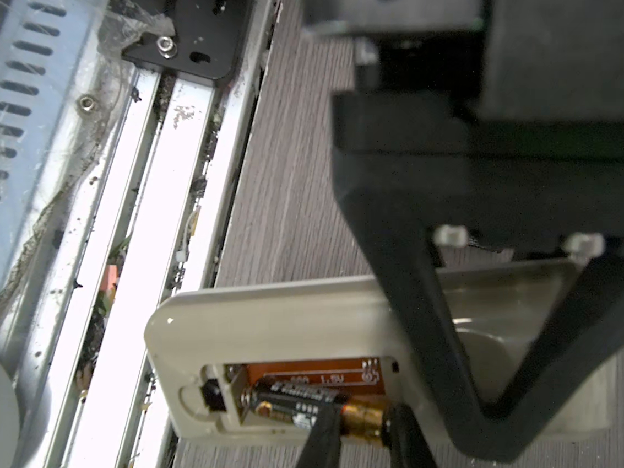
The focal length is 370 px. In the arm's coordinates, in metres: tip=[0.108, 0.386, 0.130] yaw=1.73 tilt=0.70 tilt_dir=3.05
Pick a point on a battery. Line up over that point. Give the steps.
Battery: at (297, 400)
Spot straight below the gripper: (361, 421)
Offset right in the image: about -0.016 m
Offset up in the image: about 0.003 m
Image right, in the arm's axes = (cos(yaw), sin(yaw)) = (cos(1.73), sin(1.73)) = (-0.159, 0.987)
Image up, in the arm's axes = (-sin(yaw), cos(yaw)) = (-0.987, -0.159)
Move = offset right * image right + offset up * image up = -0.016 * (-0.159, 0.987) + 0.003 * (-0.987, -0.159) = (0.000, -0.016) m
New position = tip + move = (0.108, 0.386) + (0.000, -0.016) = (0.108, 0.370) m
Length of the move = sqrt(0.000^2 + (-0.016)^2) = 0.016 m
Lined up already (within 0.02 m)? 0.016 < 0.02, so yes
